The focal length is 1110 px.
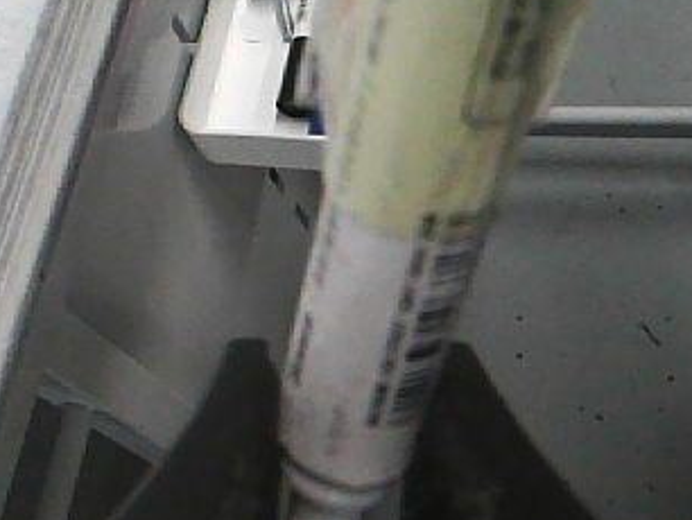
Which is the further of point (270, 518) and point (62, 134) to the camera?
point (62, 134)

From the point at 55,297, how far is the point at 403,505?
182 millimetres

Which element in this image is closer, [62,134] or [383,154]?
[383,154]

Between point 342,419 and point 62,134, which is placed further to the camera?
point 62,134

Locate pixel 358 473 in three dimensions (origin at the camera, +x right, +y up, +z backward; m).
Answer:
(0.001, -0.021, -0.118)

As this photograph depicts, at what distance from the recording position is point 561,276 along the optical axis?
3.877 feet

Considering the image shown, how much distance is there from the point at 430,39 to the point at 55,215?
0.20 m

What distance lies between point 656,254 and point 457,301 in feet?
3.60

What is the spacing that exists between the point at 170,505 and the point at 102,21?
0.22 m

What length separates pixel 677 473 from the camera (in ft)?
3.50

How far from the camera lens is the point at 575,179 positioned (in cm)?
122.0

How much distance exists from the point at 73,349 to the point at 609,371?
0.84m

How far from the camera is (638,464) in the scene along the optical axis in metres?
1.08

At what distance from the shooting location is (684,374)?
110.5cm

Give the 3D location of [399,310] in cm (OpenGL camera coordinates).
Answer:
(0.5, -0.5, -10.7)

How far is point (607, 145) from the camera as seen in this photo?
4.022ft

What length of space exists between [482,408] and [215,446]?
24mm

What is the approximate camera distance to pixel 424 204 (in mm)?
99

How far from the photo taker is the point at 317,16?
0.350 ft

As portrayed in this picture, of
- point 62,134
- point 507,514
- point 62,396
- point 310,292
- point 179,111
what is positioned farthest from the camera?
point 179,111

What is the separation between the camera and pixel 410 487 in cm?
10.8

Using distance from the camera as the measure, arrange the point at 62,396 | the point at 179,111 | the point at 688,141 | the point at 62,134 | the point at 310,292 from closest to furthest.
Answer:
the point at 310,292, the point at 62,134, the point at 62,396, the point at 179,111, the point at 688,141

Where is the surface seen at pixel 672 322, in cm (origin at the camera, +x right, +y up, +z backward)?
(32.5, -6.0, -113.0)
